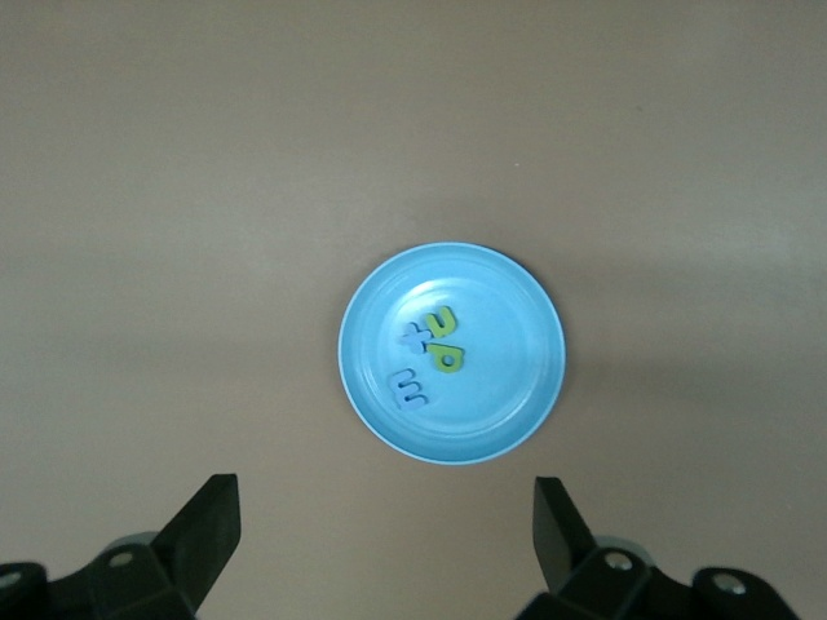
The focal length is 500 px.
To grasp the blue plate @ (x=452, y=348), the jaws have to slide right.
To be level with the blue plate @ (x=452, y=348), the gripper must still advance 297 mm.
